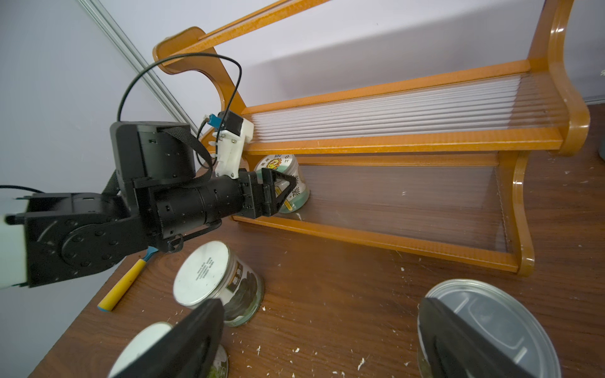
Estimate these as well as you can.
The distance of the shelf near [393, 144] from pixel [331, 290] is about 8 in.
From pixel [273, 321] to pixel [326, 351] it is 4 in.
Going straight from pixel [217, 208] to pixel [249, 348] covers 8 in.
